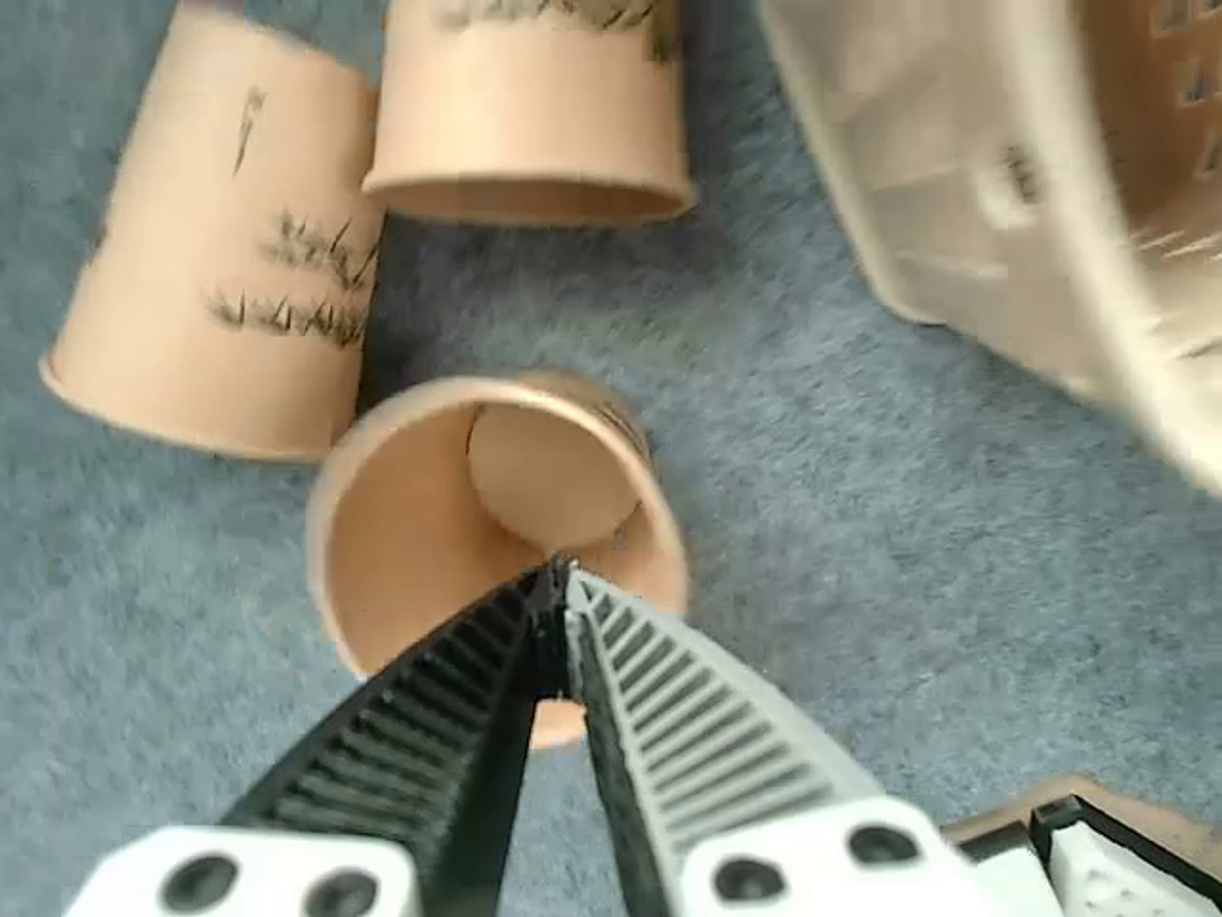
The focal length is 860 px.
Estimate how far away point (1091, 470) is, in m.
0.227
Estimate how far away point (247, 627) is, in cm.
27.8
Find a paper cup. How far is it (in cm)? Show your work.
Pixel: (214, 333)
Opposite edges: (178, 441), (324, 55)
Apparent size = √((324 − 178)² + (441 − 55)²) = 413 px
True size ≈ 9.0 cm
Depth = focal length × true size ÷ apparent size = 860 × 9.0 ÷ 413 = 18.7 cm
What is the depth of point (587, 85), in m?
0.164
